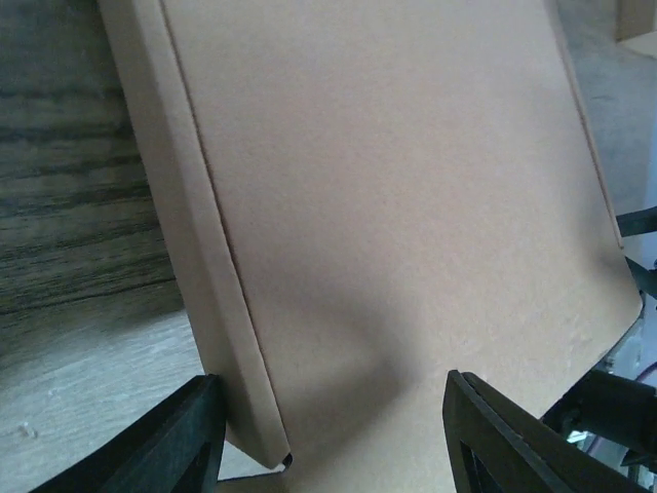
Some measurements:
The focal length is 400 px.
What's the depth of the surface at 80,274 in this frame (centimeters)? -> 11.4 cm.
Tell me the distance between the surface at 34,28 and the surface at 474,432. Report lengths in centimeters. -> 14.0 cm.
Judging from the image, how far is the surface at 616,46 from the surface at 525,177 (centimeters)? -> 36.3 cm.
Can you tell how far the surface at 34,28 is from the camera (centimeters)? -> 10.1 cm.
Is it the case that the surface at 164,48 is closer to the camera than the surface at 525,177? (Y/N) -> Y.
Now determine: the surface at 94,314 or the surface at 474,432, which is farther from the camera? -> The surface at 94,314.
